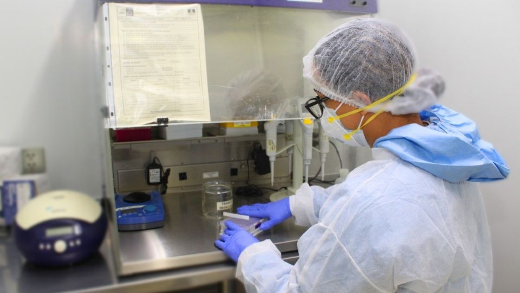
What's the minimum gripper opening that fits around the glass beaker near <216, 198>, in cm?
10.4 cm
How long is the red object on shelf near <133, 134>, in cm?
12.6 cm
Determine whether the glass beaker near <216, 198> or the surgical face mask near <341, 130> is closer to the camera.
the surgical face mask
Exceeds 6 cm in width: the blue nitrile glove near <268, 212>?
yes
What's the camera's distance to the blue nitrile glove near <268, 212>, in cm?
184.5 cm
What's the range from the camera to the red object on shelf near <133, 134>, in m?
2.034 m
